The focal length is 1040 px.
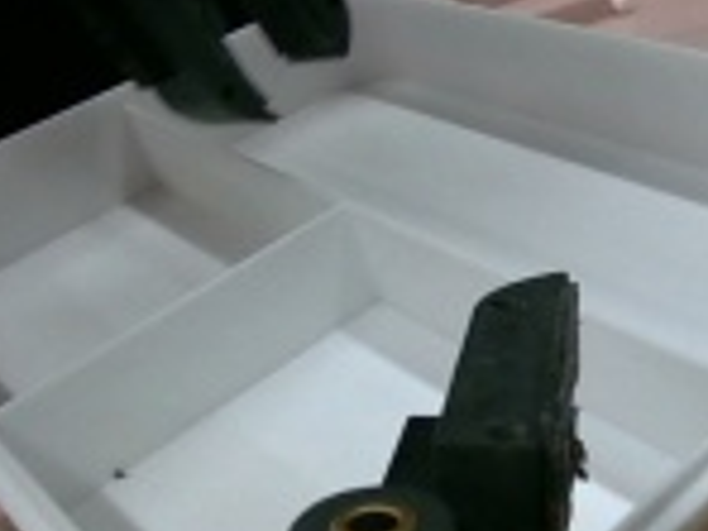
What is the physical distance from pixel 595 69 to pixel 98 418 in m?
0.131

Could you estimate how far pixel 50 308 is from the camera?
10.38 inches

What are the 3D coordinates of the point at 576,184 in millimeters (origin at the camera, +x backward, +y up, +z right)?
(-235, 19, 51)

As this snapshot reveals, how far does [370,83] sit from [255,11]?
0.093m

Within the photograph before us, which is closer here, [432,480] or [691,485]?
[432,480]

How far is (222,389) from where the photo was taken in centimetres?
20.4

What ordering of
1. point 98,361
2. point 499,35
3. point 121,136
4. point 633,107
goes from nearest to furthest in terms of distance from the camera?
point 98,361 < point 633,107 < point 499,35 < point 121,136

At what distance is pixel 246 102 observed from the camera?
8.56 inches

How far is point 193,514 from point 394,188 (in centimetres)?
10.5

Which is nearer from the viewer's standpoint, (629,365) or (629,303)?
(629,365)

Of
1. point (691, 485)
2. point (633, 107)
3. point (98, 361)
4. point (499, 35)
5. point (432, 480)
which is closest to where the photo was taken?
point (432, 480)

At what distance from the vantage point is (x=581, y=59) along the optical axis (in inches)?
9.57

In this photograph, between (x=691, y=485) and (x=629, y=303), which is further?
(x=629, y=303)

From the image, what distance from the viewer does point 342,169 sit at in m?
0.276

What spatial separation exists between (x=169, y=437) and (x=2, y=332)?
0.249 ft

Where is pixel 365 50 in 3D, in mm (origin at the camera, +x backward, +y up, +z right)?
(-314, 63, 5)

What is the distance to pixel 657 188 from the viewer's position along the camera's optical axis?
224mm

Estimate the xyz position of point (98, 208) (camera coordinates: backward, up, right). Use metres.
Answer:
(-0.296, 0.015, -0.064)

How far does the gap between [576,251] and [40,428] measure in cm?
10.4

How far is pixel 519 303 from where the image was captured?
0.093m

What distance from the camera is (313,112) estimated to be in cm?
31.3

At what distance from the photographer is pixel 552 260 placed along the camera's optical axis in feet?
0.698

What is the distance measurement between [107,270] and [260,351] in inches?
3.02
